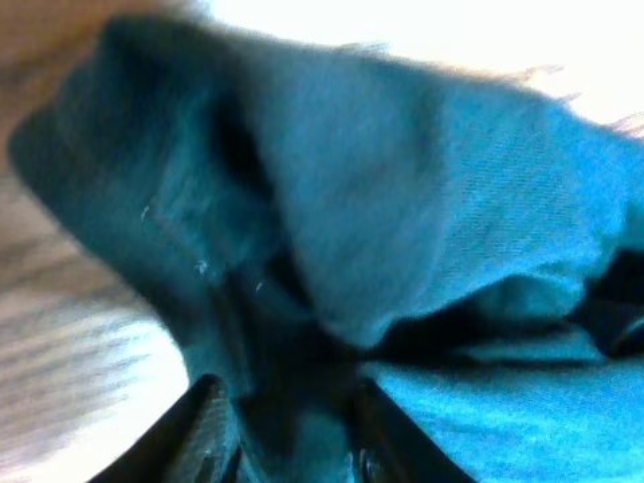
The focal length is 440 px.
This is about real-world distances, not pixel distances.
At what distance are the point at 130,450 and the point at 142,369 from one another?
4.7 cm

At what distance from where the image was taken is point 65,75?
2.51 inches

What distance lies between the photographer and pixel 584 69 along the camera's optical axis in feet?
0.321

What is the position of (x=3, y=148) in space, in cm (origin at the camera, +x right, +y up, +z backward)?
(-5.0, 1.5, -6.5)

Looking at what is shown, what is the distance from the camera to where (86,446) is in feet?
0.366

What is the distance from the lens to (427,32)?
0.262ft

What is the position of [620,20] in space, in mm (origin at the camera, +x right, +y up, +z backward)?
(61, 45, -94)

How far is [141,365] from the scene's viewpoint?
10.2cm

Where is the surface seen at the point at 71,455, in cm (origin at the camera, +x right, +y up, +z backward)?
(-6.7, -5.8, -11.2)

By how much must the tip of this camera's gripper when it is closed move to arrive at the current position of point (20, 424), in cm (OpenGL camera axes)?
(-6.5, -1.0, -0.4)

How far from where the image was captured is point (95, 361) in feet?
0.314

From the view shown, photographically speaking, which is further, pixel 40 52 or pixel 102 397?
pixel 102 397

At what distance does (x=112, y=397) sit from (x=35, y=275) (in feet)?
0.135

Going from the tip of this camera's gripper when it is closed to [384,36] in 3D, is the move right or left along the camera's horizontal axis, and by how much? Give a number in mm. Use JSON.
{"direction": "right", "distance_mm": 19}

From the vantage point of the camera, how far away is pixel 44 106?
65mm

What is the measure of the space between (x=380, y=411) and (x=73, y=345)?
0.218 feet

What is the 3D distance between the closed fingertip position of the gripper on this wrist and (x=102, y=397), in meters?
0.047

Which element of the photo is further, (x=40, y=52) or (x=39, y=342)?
(x=39, y=342)

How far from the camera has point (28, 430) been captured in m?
0.101

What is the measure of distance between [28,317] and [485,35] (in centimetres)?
10.5

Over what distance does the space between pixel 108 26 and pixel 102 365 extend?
0.239 ft

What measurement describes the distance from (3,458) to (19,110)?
9.2cm

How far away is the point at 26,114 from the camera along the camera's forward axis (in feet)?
0.209
